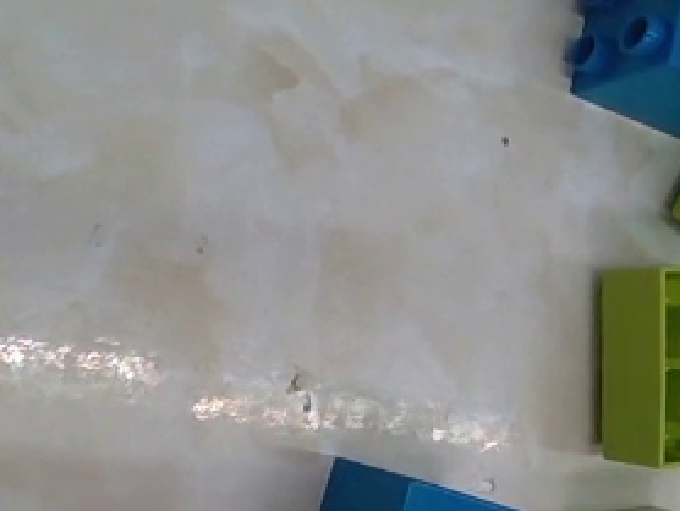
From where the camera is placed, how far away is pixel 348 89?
224mm

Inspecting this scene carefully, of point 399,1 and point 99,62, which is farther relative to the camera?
point 399,1

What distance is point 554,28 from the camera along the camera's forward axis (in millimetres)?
252

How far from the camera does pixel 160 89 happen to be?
20.3cm

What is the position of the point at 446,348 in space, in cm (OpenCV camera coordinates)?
(2.5, 2.2, 23.3)

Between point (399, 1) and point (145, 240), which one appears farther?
point (399, 1)

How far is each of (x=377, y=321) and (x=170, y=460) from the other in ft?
0.191

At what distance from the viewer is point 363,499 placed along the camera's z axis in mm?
202

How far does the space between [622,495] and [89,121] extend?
165 millimetres

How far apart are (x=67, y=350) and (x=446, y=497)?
82mm

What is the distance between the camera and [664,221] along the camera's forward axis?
266 mm

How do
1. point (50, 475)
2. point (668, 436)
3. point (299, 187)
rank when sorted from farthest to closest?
point (668, 436) → point (299, 187) → point (50, 475)

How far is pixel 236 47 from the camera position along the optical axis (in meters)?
0.212

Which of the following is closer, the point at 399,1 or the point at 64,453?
the point at 64,453

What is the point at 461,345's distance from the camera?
0.235 meters

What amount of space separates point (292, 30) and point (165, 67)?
0.102ft

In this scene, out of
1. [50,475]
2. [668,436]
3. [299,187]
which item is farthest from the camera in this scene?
[668,436]

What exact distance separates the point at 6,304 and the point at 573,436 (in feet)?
0.477

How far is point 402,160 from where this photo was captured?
23.0 centimetres

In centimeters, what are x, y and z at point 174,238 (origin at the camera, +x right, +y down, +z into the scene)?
(-3.5, -0.4, 20.2)

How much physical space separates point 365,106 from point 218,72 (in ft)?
0.117

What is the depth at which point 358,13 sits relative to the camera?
0.226m

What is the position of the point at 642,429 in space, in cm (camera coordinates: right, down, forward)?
(7.2, 4.2, 23.7)
